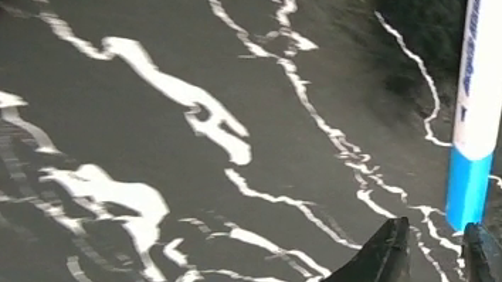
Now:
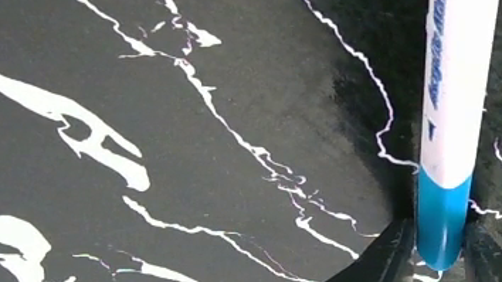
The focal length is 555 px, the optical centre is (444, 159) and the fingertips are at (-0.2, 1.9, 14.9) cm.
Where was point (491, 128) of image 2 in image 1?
out of view
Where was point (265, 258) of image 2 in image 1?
[331, 226]
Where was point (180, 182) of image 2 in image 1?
[272, 157]
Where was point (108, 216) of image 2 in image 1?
[213, 185]
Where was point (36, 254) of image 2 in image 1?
[154, 217]
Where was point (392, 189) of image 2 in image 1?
[434, 167]
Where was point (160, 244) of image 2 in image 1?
[250, 211]
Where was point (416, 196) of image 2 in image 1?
[451, 172]
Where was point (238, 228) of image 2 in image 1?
[313, 199]
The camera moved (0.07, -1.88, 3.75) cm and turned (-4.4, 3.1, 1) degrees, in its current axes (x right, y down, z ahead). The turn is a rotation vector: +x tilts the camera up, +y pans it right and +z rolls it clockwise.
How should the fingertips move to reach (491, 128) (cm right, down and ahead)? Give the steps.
In image 1: out of view, so can't triangulate
Depth ≈ 13.0 cm
Right of the camera = (x - centre x) × depth / focal length = (491 - 444) × 13.0 / 555 = 1.1 cm
Down from the camera = (y - centre y) × depth / focal length = (128 - 159) × 13.0 / 555 = -0.7 cm
From the fingertips = (right, down, depth) - fingertips = (1.1, -0.7, 13.0) - (-0.2, 1.9, 14.9) = (1.3, -2.6, -1.9) cm
Between the fingers? no
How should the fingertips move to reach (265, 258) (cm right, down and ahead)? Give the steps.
In image 1: (331, 226)
Lens distortion: small
With the camera's turn undone = (331, 226) rotated by (4.4, -3.1, -1) degrees = (301, 186)
Shift in y = 186 - 258 = -72 px
Pixels from centre = 186 - 159 = 27 px
Depth = (focal length × move down - pixels from centre × move ahead) / shift = (555 × (-1.88) - 27 × 3.75) / (-72) = (-1043.4 - 101.25) / (-72) = -1144.65 / (-72) = 15.9 cm
Right of the camera = (x - centre x) × depth / focal length = (265 - 444) × 15.9 / 555 = -5.1 cm
Down from the camera = (y - centre y) × depth / focal length = (258 - 159) × 15.9 / 555 = 2.8 cm
From the fingertips = (right, down, depth) - fingertips = (-5.1, 2.8, 15.9) - (-0.2, 1.9, 14.9) = (-4.9, 0.9, 1.0) cm
Between the fingers? maybe
